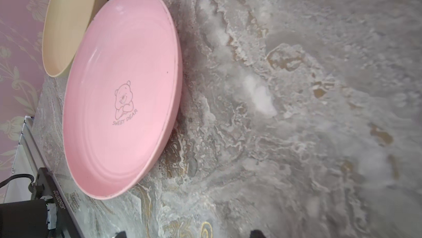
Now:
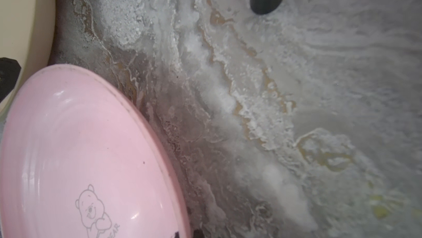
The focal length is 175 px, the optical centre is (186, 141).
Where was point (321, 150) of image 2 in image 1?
[282, 58]
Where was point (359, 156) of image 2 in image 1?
[308, 57]
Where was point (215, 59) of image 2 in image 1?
[218, 11]
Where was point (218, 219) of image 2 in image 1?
[210, 121]
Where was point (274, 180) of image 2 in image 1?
[250, 85]
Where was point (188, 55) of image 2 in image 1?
[200, 12]
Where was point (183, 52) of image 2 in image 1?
[198, 10]
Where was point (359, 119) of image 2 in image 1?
[309, 32]
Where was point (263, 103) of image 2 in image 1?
[247, 34]
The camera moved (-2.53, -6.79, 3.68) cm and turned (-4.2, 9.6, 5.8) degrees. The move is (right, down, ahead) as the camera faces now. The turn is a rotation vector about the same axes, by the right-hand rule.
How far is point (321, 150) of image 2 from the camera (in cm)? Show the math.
Match in image 1: (282, 58)
Lens distortion: small, but non-square pixels can throw off triangulation
Depth by eye ~ 8.2 cm
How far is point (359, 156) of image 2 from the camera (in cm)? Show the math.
Match in image 1: (308, 57)
Lens distortion: small, but non-square pixels can throw off triangulation
Depth by eye ~ 7.6 cm
